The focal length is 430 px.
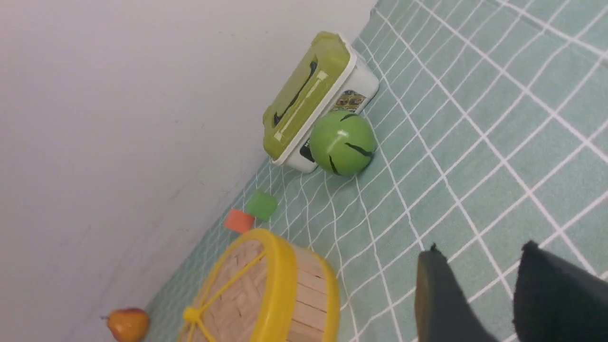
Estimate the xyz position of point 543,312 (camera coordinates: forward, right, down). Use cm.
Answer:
(10.5, 5.8, 3.4)

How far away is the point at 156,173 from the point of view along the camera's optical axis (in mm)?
838

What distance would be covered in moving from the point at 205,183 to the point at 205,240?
0.388 ft

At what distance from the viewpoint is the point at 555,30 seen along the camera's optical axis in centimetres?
33.2

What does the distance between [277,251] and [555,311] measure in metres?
0.358

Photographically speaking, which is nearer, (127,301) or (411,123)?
(411,123)

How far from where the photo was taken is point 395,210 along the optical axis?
1.350ft

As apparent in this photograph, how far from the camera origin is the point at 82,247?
90.3 centimetres

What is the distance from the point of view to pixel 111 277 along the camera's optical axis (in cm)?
95.6

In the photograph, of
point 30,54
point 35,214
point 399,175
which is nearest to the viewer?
point 399,175

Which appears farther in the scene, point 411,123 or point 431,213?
point 411,123

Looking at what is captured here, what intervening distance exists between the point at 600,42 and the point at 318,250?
1.090 feet

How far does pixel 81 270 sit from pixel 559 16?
0.963 m

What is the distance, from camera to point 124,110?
0.764 metres

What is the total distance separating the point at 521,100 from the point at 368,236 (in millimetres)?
185

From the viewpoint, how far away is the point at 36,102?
732mm

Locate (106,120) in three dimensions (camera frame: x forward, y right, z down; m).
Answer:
(0.768, -0.352, -0.096)

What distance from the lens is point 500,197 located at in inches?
12.32

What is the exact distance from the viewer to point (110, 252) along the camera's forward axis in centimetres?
92.0

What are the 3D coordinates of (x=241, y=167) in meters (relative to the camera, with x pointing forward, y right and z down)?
(0.855, -0.126, -0.013)

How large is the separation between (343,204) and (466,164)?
0.174m

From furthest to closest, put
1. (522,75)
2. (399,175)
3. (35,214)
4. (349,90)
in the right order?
(35,214)
(349,90)
(399,175)
(522,75)
